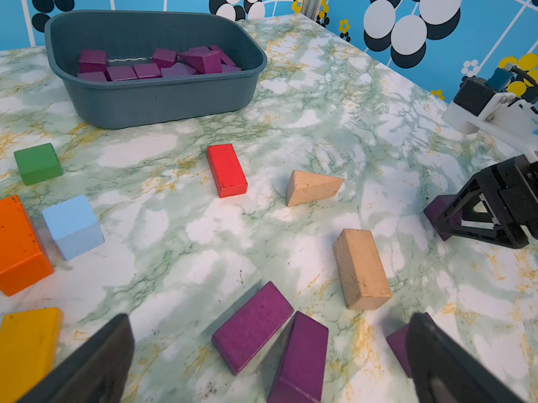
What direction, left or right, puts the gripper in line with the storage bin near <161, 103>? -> That's left.
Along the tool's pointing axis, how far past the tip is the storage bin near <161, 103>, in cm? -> Close to 25.4 centimetres.
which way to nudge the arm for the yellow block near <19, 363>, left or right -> I'd say left.
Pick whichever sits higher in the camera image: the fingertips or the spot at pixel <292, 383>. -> In the camera image, the fingertips appear higher than the spot at pixel <292, 383>.
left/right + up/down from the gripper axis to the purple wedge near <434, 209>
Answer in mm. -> The alignment correction needed for the purple wedge near <434, 209> in gripper coordinates is 202 millimetres right and 102 millimetres down.
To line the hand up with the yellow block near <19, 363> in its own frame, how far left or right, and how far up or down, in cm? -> Move the gripper 14.5 centimetres left and 8.3 centimetres down.
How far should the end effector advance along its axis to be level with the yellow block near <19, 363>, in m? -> Estimated 0.037 metres.
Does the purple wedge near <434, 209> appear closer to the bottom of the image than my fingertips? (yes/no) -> No.
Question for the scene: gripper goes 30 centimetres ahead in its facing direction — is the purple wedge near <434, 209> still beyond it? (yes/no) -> no
